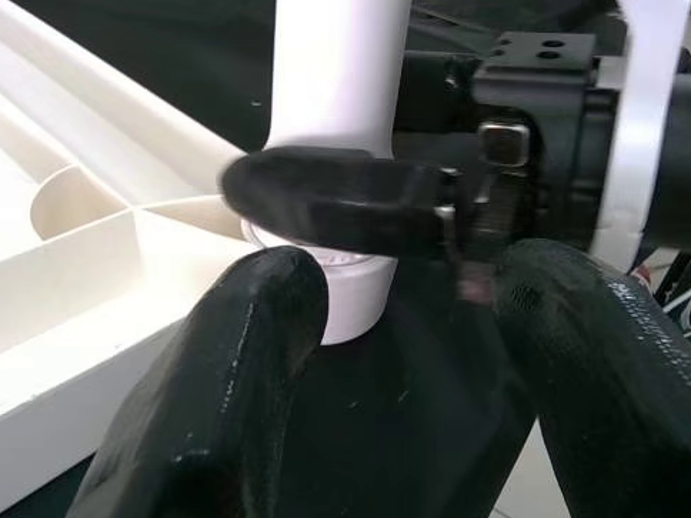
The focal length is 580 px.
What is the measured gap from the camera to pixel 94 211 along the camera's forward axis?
199mm

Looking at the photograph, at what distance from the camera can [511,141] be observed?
0.127 meters

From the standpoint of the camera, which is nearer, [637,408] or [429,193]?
[637,408]

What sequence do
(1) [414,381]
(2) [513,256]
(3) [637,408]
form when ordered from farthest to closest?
1. (1) [414,381]
2. (2) [513,256]
3. (3) [637,408]

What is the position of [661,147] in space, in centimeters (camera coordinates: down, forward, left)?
(-2.4, 12.1, -6.7)

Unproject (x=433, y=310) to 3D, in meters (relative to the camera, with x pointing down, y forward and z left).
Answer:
(0.019, 0.224, -0.034)

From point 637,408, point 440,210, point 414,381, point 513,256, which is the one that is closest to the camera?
point 637,408

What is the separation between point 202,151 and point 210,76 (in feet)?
0.477

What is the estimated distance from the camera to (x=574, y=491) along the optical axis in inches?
2.91

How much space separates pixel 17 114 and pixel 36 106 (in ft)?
0.076

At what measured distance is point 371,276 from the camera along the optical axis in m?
0.183

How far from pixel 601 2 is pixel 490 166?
0.132 ft

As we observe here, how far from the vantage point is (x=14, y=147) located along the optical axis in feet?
0.783

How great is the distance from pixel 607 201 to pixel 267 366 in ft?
0.291

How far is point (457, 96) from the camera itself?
16.4 centimetres

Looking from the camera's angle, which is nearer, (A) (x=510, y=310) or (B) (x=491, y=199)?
(A) (x=510, y=310)

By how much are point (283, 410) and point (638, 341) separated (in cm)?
4.5

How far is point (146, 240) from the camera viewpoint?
0.596 feet

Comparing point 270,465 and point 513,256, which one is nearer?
point 270,465

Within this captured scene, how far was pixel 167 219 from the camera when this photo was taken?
181 millimetres

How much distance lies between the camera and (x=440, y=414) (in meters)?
0.190

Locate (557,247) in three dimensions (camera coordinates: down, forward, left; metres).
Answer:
(-0.002, 0.088, -0.032)

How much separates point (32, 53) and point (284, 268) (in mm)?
285
